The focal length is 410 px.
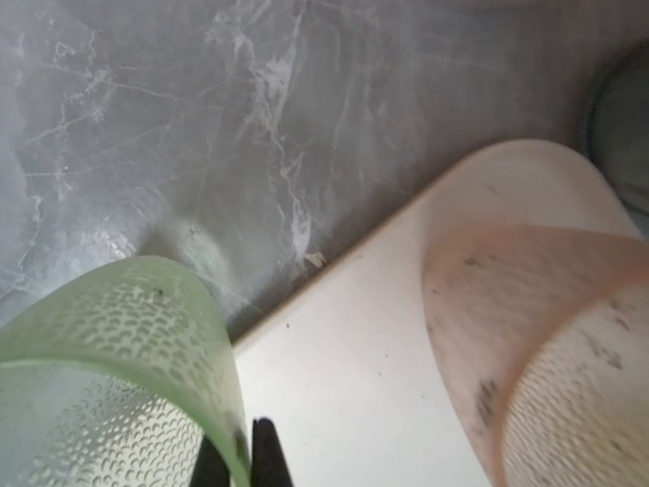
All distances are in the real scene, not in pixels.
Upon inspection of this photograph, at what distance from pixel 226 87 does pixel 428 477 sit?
18.0 cm

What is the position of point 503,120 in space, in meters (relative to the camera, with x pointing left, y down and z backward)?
(-0.066, -0.045, -0.167)

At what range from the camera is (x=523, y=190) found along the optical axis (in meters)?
0.168

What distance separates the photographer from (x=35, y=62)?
0.452ft

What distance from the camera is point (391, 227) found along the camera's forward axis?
16.5 centimetres

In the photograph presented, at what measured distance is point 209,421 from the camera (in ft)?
0.251

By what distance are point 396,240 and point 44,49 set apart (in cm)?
15.6

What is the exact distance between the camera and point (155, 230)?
16.0cm

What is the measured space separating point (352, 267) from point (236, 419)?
90 mm

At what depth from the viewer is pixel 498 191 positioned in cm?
16.7

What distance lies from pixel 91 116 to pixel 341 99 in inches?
3.91

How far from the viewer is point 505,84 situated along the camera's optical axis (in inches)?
6.43

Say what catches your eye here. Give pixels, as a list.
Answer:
- short green dimpled glass (60, 422)
- pink dimpled glass (623, 390)

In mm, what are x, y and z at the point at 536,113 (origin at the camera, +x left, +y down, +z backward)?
(-78, -47, -168)

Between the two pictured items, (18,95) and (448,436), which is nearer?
(18,95)

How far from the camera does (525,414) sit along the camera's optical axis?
0.157 meters

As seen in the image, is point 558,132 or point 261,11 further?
point 558,132

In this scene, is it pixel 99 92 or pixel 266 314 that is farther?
pixel 266 314
